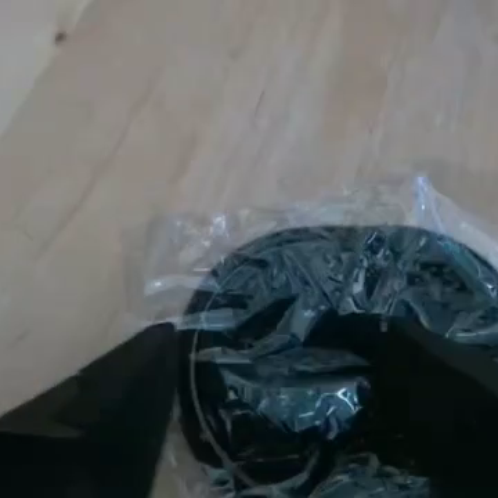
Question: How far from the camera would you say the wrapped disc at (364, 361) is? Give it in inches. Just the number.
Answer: 4.0

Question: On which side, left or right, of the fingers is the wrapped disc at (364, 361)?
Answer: right

